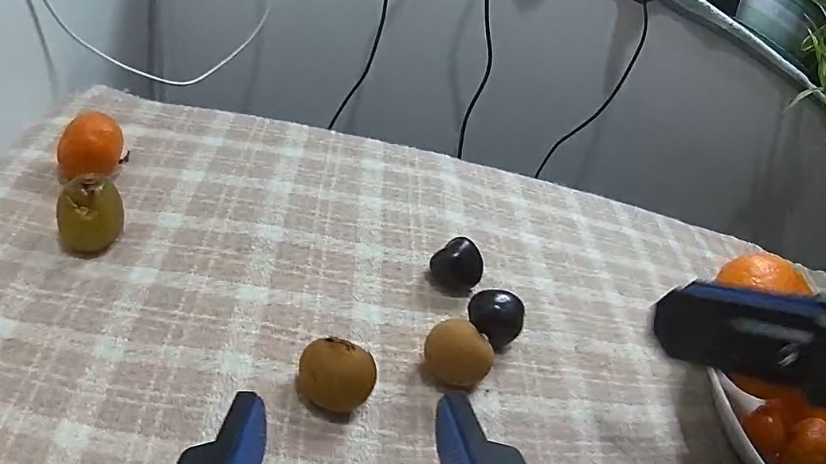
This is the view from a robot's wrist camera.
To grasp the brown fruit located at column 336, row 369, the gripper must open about 3 centimeters.
